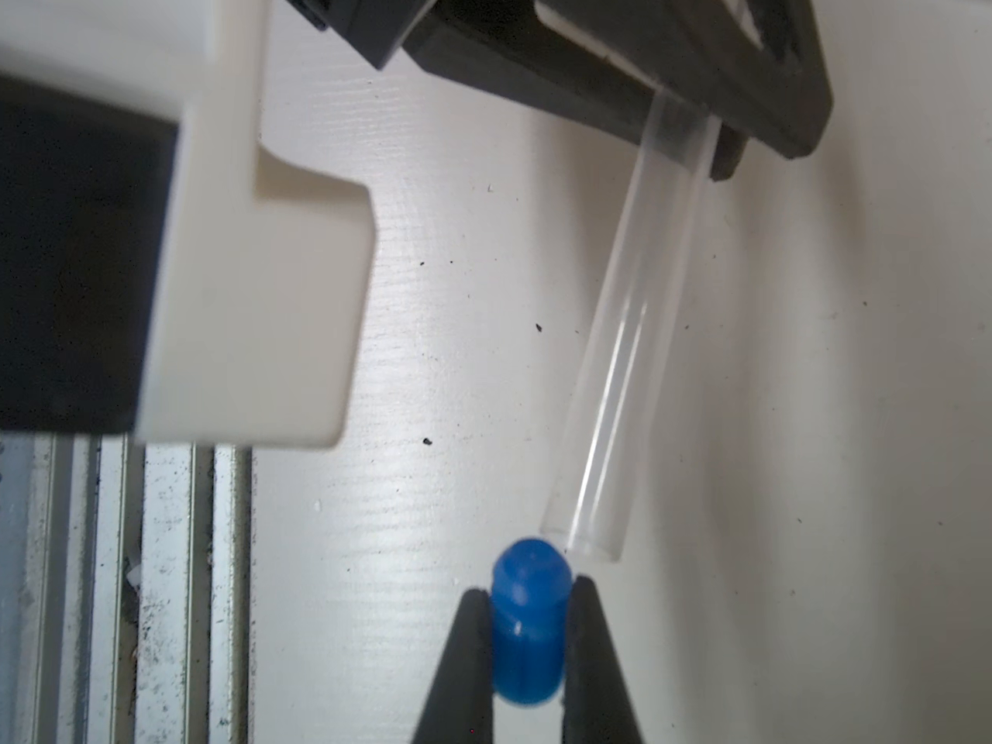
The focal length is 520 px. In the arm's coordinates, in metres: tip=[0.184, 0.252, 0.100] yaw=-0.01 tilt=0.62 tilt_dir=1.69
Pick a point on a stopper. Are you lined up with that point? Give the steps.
Stopper: pixel (528, 622)
Spot straight below the gripper: (515, 618)
Offset right in the image: about 0.003 m
Offset up in the image: about 0.003 m
Image right, in the arm's axes = (cos(yaw), sin(yaw)) = (cos(-0.01), sin(-0.01)) = (1.000, -0.010)
Image up, in the arm's axes = (-sin(yaw), cos(yaw)) = (0.010, 1.000)
Move = offset right * image right + offset up * image up = 0.003 * (1.000, -0.010) + 0.003 * (0.010, 1.000) = (0.003, 0.003) m
New position = tip + move = (0.184, 0.252) + (0.003, 0.003) = (0.187, 0.255) m
Distance to move = sqrt(0.003^2 + 0.003^2) = 0.004 m
Lined up (within 0.02 m)? 0.004 < 0.02, so yes
